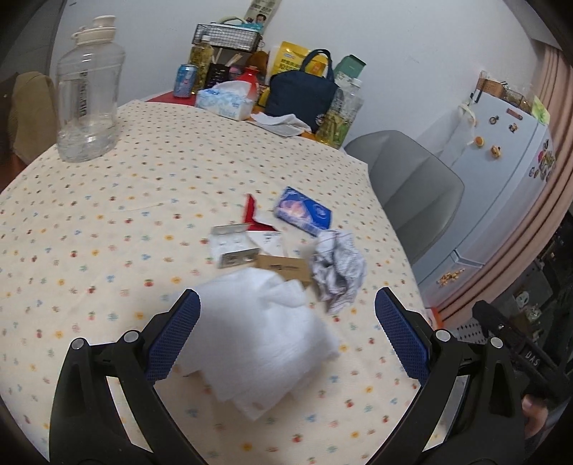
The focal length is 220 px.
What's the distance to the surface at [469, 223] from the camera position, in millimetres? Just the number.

810

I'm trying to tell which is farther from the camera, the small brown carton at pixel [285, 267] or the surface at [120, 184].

surface at [120, 184]

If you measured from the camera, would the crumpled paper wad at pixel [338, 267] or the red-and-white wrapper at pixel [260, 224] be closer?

crumpled paper wad

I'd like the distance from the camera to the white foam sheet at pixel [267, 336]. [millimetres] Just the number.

132

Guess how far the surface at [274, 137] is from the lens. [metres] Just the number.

0.508

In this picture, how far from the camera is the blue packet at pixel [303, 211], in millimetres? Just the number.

279

